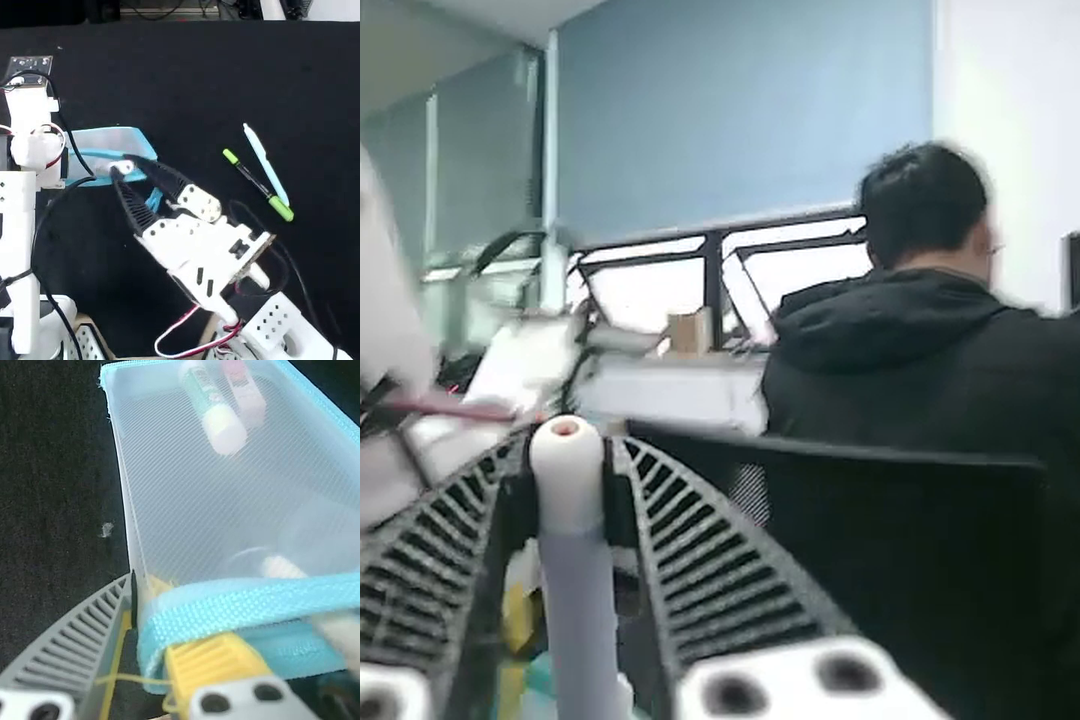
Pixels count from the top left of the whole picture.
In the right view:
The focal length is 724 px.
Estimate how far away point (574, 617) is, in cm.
13.8
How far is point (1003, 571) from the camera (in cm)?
64.5
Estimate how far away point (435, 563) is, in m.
0.10
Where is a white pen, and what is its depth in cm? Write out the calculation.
Pixel: (569, 559)
Edge pixels: (540, 572), (611, 565)
Size in the image = sqrt((611 - 540)^2 + (572 - 565)^2) = 71 px
Real size: about 1.3 cm
Distance = focal length * real size / size in the image = 724 * 1.3 / 71 = 13.3 cm
